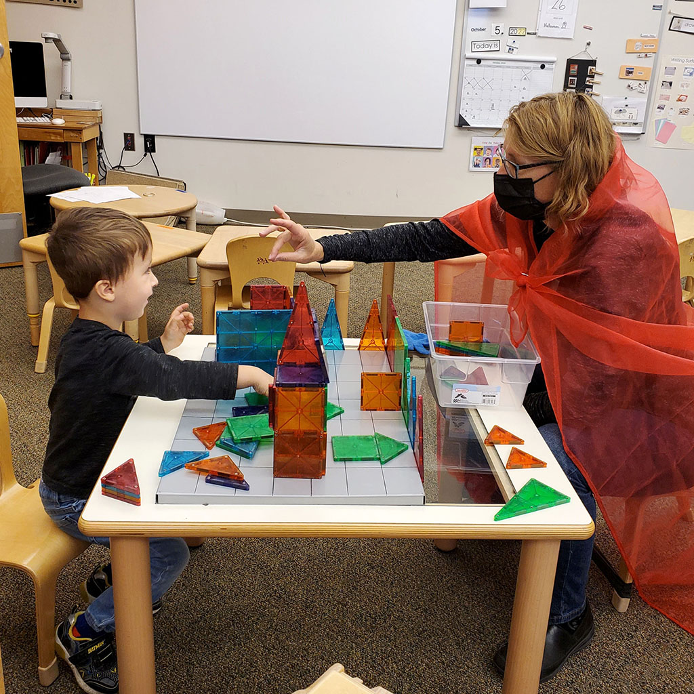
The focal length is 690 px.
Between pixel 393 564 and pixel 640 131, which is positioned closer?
pixel 393 564

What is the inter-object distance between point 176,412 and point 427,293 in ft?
9.71

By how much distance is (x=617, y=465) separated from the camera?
4.47 ft

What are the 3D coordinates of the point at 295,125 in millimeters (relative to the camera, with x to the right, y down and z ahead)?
(-358, -1551, 4801)

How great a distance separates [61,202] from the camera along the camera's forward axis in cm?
306

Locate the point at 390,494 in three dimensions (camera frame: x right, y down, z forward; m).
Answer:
(0.06, 0.22, 1.01)

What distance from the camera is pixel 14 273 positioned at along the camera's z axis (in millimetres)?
3881

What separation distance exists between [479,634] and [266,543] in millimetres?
594

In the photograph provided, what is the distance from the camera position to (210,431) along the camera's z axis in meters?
1.14

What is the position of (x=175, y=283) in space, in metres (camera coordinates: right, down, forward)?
(-0.98, -0.36, 3.91)

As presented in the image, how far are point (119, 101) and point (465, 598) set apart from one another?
4.24 meters

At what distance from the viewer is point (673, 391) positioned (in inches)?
53.5

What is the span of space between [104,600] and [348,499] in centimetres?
59

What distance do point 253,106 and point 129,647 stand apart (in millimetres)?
4229

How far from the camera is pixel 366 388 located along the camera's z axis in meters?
1.23

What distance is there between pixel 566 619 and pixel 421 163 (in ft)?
13.0

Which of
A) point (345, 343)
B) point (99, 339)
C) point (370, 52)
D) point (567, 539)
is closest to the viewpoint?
point (567, 539)

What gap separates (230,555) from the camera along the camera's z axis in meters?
1.77

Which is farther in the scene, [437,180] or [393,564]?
[437,180]

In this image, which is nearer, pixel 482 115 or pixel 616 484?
pixel 616 484

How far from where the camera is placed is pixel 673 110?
4.91 meters

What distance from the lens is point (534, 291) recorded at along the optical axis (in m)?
1.45

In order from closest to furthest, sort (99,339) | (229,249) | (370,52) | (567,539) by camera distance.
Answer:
(567,539) < (99,339) < (229,249) < (370,52)
